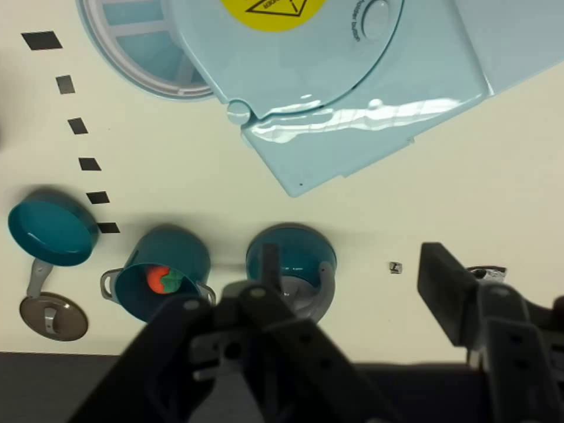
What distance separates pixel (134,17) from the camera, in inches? 10.6 in
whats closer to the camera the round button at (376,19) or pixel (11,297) The round button at (376,19)
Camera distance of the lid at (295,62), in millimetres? 251 mm
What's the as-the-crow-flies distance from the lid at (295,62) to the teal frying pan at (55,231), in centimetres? 48.2 cm
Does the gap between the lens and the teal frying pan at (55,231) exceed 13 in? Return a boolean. True
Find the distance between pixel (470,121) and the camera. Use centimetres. 47.7 cm
